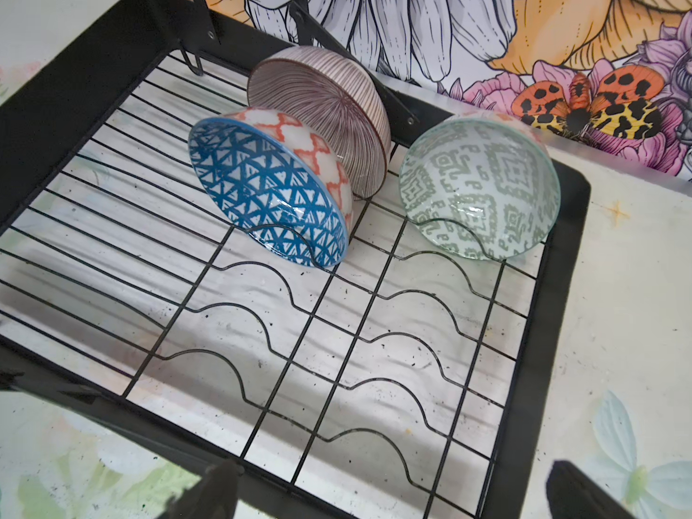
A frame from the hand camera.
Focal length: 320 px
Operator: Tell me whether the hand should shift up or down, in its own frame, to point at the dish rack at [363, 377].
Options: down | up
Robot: down
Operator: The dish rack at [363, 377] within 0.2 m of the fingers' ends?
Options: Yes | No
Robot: Yes
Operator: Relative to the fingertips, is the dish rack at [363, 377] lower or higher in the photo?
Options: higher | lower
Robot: higher
